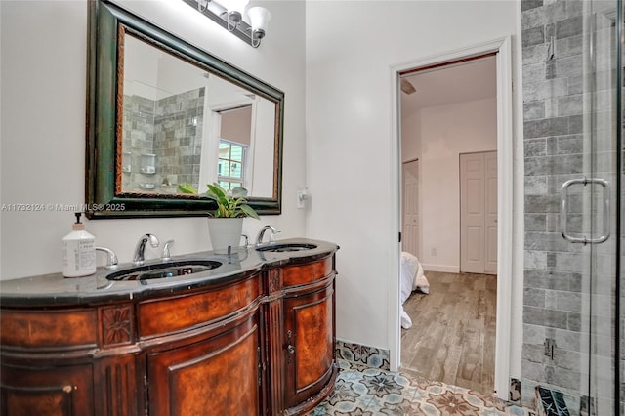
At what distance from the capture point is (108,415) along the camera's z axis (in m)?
0.89

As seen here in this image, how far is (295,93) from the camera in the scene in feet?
8.26

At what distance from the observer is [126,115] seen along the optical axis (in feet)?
4.50

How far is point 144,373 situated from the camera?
94 cm

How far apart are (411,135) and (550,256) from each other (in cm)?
424

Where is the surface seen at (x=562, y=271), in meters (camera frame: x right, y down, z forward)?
(1.44, 0.37, 1.76)

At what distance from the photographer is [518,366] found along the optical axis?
1863 mm

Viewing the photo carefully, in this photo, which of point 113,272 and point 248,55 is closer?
point 113,272

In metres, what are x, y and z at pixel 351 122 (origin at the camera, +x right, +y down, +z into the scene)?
(0.30, -0.67, 2.41)

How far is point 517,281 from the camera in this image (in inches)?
73.8

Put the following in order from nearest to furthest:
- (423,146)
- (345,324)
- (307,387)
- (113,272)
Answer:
(113,272) < (307,387) < (345,324) < (423,146)

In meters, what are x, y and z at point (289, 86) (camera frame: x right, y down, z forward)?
(-0.18, -0.98, 2.46)

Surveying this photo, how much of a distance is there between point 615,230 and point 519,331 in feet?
3.06

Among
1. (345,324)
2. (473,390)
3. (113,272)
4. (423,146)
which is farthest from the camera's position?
(423,146)

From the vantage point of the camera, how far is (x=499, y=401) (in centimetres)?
187

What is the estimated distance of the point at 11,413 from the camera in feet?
2.80

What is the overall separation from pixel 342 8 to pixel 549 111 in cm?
170

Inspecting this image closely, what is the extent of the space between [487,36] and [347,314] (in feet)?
7.10

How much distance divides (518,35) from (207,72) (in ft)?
6.18

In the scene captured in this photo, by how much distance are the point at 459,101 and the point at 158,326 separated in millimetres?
5486

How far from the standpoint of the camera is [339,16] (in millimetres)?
2475

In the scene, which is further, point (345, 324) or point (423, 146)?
point (423, 146)

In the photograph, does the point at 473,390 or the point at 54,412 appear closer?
the point at 54,412
